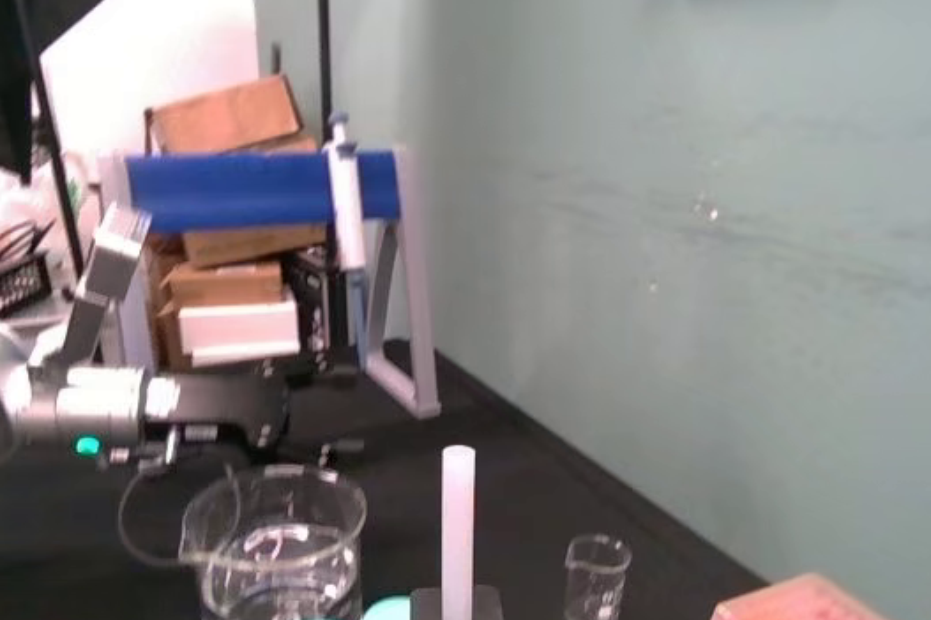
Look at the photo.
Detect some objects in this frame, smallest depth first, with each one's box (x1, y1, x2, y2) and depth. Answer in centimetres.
1. white pipette: [323, 113, 367, 369], 65.2 cm
2. cardboard box: [152, 76, 302, 154], 176.9 cm
3. cardboard box: [161, 261, 283, 307], 185.5 cm
4. cardboard box: [184, 224, 327, 267], 193.9 cm

